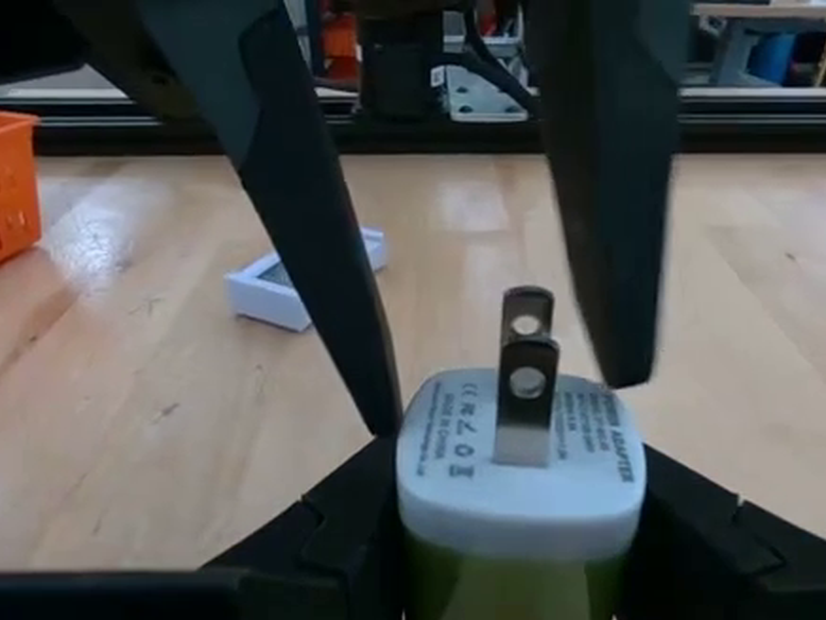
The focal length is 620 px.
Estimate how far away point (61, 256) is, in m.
0.28
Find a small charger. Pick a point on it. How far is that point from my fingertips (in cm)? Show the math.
Where the fingertips would meet: pixel (500, 445), depth ~ 10.9 cm
Small charger: pixel (520, 501), depth ~ 7.2 cm
Forward = object depth - fingertip depth = 7.2 - 10.9 = -3.7 cm
Right of the fingertips ~ -0.1 cm
Down from the fingertips ~ 0.0 cm
Total distance = sqrt(forward**2 + right**2 + down**2) = sqrt((-3.7)**2 + (-0.1)**2 + 0.0**2) = 3.7 cm
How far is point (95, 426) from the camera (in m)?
0.19
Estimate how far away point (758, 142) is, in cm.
40.0
